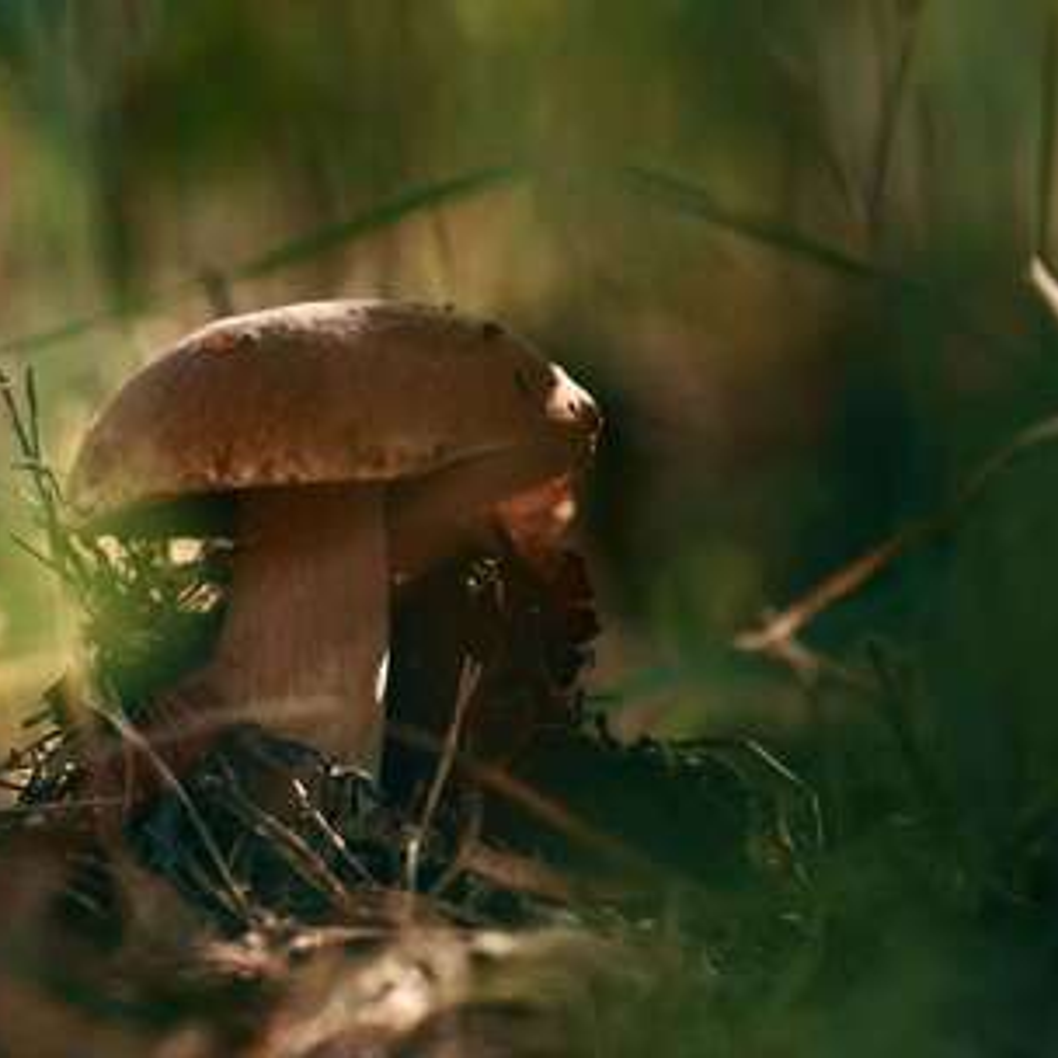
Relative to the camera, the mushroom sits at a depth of twenty-two inches.
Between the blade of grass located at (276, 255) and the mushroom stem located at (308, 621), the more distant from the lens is the mushroom stem.
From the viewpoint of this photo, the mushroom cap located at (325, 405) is twenty-one inches away.
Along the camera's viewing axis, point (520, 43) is twenty inches out.
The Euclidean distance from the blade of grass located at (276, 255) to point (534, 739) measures five inches.
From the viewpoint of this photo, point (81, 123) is twenty-one inches away.
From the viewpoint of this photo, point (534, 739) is twenty-two inches away.
